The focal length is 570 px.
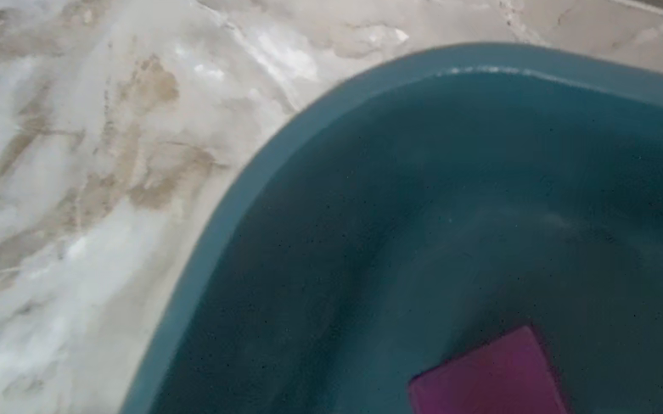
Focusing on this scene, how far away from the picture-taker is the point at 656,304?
131 millimetres

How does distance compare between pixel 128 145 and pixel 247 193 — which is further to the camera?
pixel 128 145

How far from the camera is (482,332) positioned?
14.6 centimetres

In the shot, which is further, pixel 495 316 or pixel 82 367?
pixel 82 367

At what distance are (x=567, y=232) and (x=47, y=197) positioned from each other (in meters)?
0.159

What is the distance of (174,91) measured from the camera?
201mm

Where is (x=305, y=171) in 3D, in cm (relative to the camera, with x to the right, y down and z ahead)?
(-0.4, -0.6, 10.9)

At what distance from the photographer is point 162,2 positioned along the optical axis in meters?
0.210

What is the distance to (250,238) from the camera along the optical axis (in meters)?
0.109

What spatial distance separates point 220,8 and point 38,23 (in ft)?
0.215

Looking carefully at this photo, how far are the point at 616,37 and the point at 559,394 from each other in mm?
96

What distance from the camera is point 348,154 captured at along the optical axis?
11.2cm

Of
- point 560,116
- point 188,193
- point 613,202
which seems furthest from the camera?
point 188,193

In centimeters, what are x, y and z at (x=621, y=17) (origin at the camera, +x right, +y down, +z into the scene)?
(8.5, -5.2, 15.0)

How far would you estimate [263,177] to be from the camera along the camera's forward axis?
4.18 inches

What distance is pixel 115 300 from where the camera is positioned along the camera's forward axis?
0.634 feet

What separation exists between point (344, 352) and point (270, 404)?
25 mm
